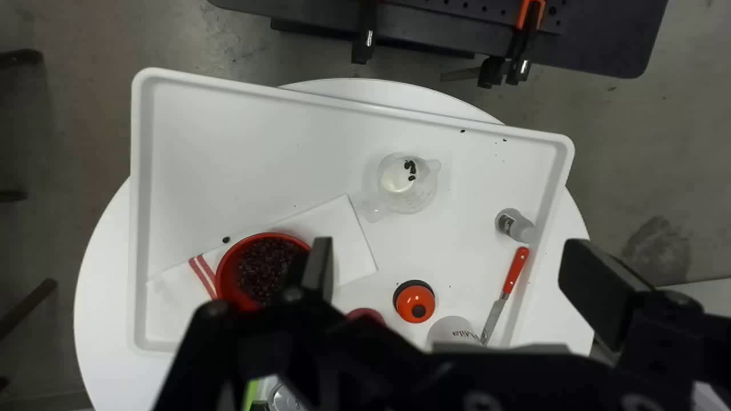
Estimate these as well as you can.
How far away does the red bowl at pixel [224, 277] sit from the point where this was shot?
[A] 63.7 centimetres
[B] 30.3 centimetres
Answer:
A
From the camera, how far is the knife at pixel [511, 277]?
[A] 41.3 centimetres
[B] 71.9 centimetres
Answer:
B
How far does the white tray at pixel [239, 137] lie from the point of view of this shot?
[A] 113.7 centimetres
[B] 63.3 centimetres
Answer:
B
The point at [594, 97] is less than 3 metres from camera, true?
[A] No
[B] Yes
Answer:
B
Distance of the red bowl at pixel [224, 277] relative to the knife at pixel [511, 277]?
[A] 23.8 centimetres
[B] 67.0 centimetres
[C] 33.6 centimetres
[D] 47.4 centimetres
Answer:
D
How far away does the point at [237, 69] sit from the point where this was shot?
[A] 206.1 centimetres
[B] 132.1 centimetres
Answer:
B
